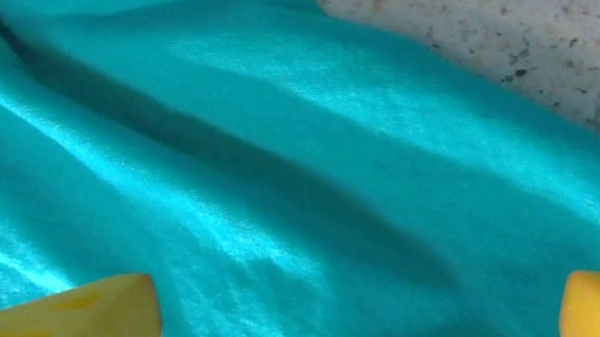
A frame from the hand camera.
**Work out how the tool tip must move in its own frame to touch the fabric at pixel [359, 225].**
0.1 centimeters right, 3.0 centimeters down, 5.7 centimeters forward.

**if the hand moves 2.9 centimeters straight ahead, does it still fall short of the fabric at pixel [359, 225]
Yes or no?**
Yes.

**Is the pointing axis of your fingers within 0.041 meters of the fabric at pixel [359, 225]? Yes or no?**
Yes.

